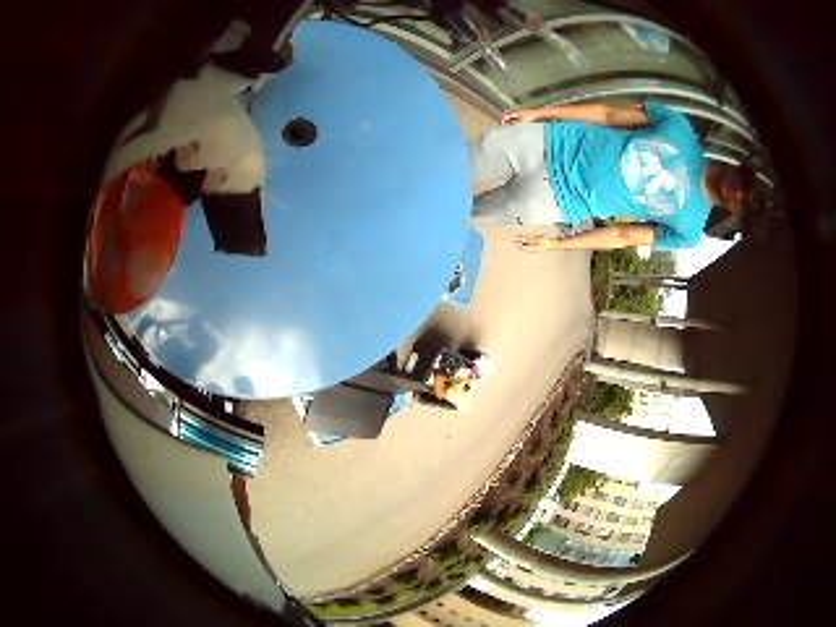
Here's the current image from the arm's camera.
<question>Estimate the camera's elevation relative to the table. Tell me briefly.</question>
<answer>It's 41.0 cm up.</answer>
